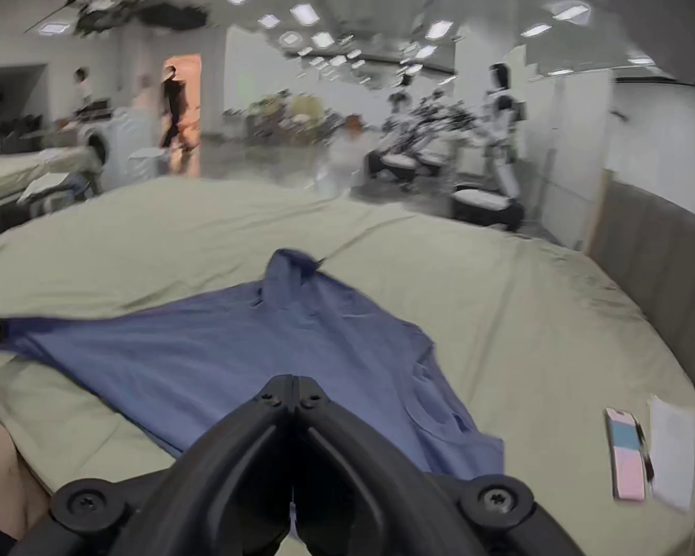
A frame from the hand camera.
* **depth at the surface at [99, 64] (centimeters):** 402
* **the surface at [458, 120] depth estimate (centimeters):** 234
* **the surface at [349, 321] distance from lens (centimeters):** 46
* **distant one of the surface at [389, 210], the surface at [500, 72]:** surface at [500, 72]
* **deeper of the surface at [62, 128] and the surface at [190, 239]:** surface at [62, 128]
